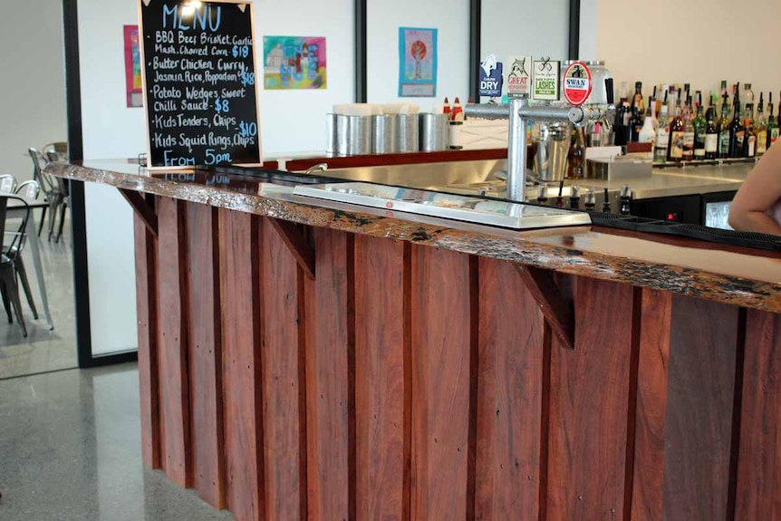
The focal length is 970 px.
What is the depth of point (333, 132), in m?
4.664
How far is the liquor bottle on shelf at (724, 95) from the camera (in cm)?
649.4
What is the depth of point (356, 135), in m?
4.586
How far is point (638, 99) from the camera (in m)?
6.184
